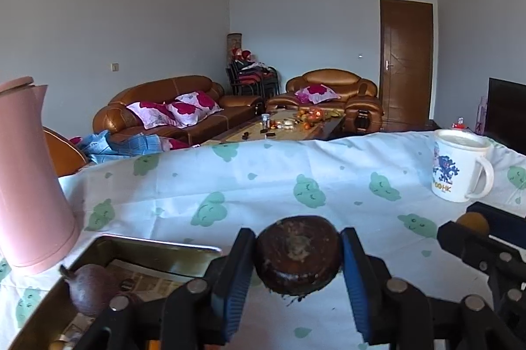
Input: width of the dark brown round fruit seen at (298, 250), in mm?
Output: 36
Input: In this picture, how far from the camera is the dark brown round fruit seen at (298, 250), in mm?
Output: 104
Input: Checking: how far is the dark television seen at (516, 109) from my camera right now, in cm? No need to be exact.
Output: 121
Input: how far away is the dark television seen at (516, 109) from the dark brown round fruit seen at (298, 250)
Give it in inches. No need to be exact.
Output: 71
